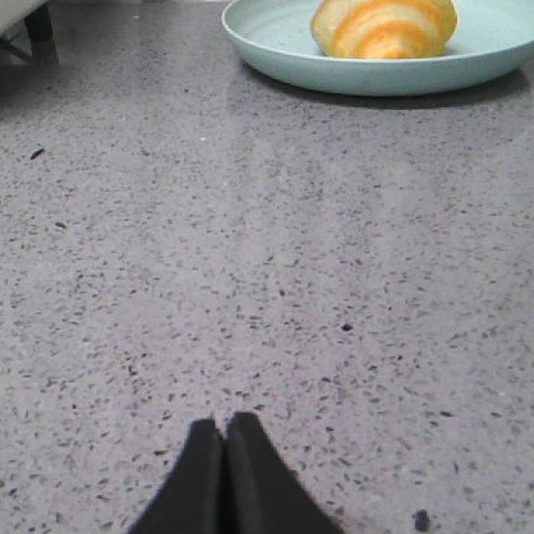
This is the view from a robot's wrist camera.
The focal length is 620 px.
Question: Looking through the wrist camera, do I go up or down to face the plate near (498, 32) head-on? Reply in plain English.
Answer: Camera frame says up.

Question: Which way is the bread from the hand, and how far along each of the hand's axes in mm? Reply in plain English.
Answer: Looks like 75 mm right, 86 mm up and 290 mm forward.

Question: how far sideways is the plate from the tool tip
Measure in mm. Reply in plain English.
Answer: Looks like 178 mm right.

Question: Would the plate remain out ahead of the end effector after it moves 200 mm forward?
Answer: Yes

